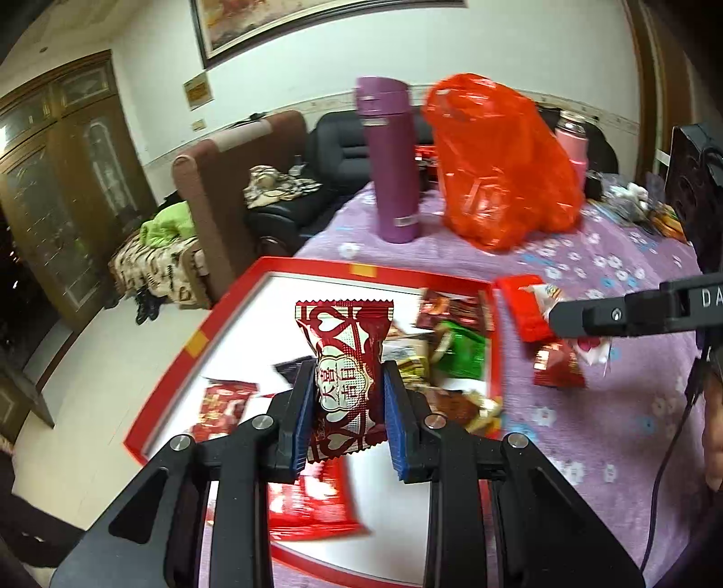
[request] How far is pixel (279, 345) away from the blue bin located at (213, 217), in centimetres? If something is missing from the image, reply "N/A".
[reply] N/A
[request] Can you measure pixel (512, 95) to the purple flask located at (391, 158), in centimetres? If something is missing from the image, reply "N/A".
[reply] 18.4
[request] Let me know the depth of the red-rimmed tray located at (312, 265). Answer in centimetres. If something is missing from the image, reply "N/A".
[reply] 30.8
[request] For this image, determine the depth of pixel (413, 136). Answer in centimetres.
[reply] 29.5
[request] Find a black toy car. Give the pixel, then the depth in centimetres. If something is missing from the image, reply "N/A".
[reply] N/A
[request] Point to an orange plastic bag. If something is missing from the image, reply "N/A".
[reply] (502, 163)
